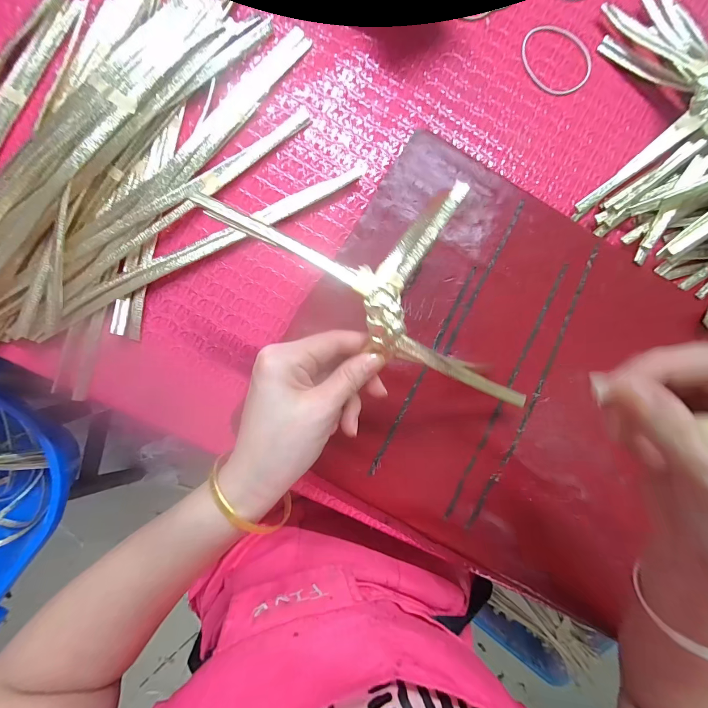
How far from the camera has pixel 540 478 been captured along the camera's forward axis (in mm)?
287

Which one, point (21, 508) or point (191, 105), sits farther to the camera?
point (21, 508)

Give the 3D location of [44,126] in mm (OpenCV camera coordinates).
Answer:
(-248, -182, 261)

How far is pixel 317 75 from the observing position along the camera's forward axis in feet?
0.98

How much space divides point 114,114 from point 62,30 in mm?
109

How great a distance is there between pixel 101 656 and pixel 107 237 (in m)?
0.29

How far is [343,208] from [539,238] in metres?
0.18

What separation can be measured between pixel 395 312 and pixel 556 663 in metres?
1.23

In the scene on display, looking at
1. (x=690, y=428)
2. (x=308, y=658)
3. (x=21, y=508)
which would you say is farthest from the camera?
(x=21, y=508)

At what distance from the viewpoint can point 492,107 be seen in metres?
0.31

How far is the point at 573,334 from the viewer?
0.958 feet

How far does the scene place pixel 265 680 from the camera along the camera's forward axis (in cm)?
17.7

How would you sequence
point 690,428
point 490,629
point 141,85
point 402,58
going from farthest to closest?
point 490,629 → point 402,58 → point 141,85 → point 690,428

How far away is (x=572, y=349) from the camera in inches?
11.51

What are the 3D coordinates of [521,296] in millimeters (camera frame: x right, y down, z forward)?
(150, -52, 290)

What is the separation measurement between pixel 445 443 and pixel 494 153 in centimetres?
27.6

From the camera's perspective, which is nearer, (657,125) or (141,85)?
(141,85)

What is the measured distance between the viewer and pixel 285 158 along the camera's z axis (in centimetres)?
29.7

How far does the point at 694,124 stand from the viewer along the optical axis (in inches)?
11.49

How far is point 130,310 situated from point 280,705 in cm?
28.6

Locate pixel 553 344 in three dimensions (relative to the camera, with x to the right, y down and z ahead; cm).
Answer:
(17.8, -0.8, 29.1)

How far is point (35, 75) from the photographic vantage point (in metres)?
0.28

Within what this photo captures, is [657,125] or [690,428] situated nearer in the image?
[690,428]
